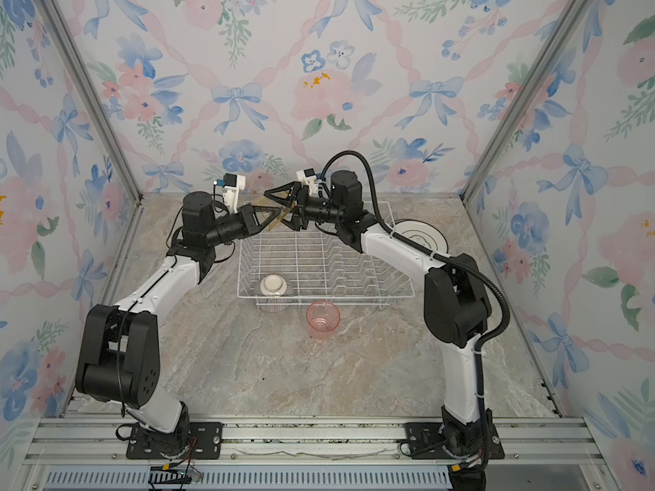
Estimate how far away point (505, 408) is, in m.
0.805
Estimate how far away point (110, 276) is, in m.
1.078
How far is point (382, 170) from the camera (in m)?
1.186
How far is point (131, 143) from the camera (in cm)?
110.1
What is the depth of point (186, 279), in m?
0.607
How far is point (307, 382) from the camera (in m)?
0.837
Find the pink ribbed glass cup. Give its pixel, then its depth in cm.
(325, 318), 92.9 cm
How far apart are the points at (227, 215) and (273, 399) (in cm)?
44.7
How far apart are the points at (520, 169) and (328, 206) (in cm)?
63.8
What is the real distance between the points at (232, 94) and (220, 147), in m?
0.188
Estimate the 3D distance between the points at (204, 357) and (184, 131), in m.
0.667
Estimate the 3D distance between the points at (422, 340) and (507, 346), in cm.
21.6
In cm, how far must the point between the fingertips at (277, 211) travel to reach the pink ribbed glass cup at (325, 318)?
33.1
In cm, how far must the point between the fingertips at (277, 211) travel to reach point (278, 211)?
1.1
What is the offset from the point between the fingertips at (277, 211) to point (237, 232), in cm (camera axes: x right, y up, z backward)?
-8.6, -5.0, 6.4
